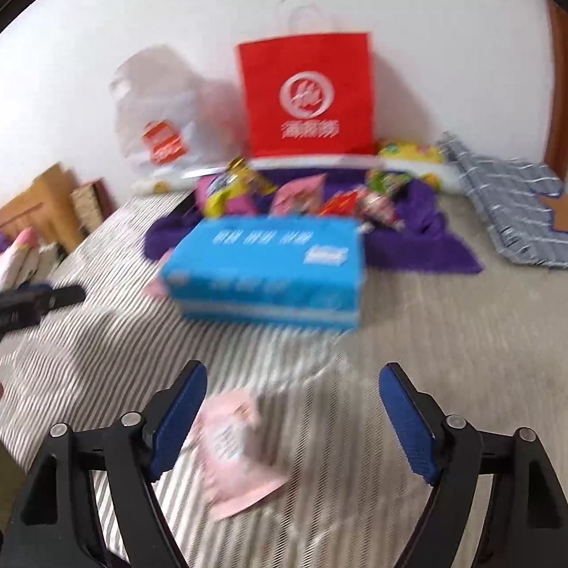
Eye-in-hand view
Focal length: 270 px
Input: Tapping the purple towel near (423, 247) on its right edge sends it which way, away from the centre or toward the centre of the image?
Output: toward the centre
Input: If I push the purple towel near (423, 247) from its left side, will it move toward the centre or away from the centre of the photo?
Output: away from the centre
